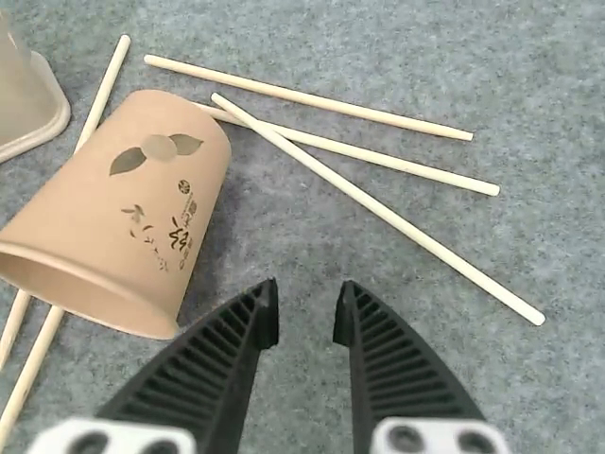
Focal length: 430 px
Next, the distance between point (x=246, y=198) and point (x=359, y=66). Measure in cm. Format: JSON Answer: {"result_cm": 10.4}
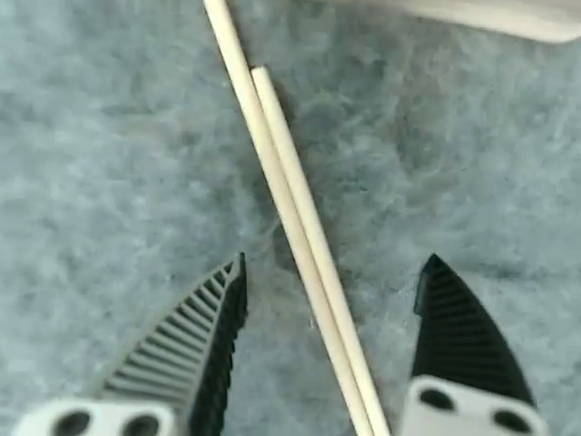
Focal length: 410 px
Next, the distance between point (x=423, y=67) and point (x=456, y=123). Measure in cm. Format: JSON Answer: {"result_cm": 1.7}
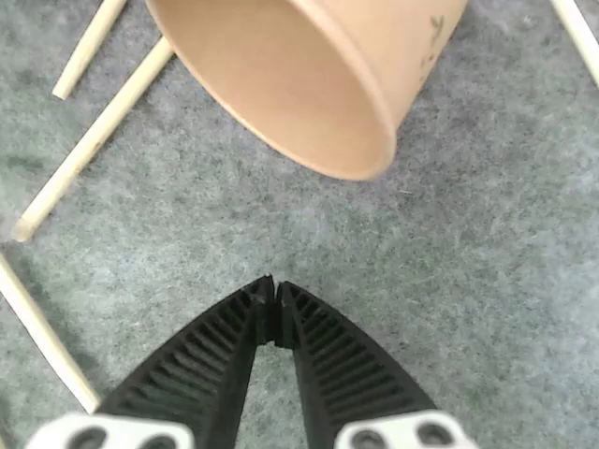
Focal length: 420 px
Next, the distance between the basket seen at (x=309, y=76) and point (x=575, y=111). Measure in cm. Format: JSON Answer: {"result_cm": 9.3}
